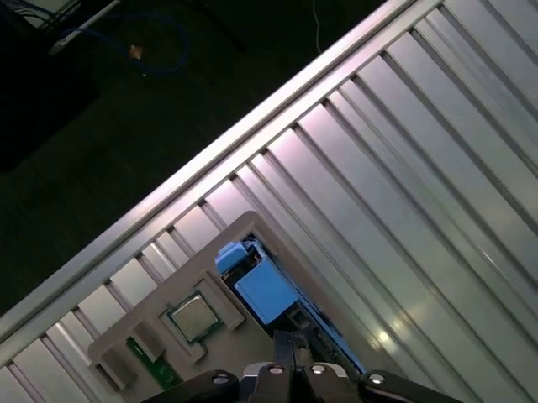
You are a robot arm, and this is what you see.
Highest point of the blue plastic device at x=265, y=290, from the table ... 16 cm
